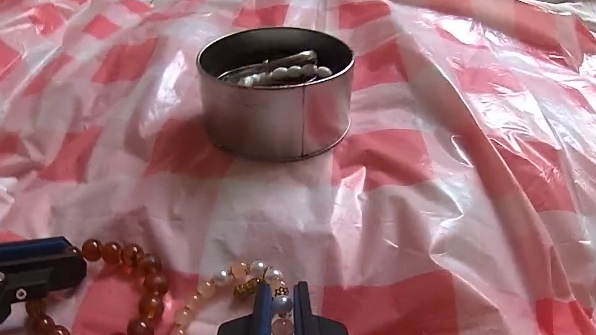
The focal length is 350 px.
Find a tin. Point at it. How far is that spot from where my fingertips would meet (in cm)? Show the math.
Where the fingertips would meet: at (285, 304), depth ≈ 12.9 cm
Tin: at (275, 113), depth ≈ 17.7 cm
Forward = object depth - fingertip depth = 17.7 - 12.9 = 4.8 cm
Right of the fingertips ≈ -0.5 cm
Down from the fingertips ≈ -8.7 cm
Total distance = √(forward² + right² + down²) = √(4.8² + (-0.5)² + (-8.7)²) = 9.9 cm
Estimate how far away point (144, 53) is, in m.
0.280
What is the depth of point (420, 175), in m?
0.171
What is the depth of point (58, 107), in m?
0.252
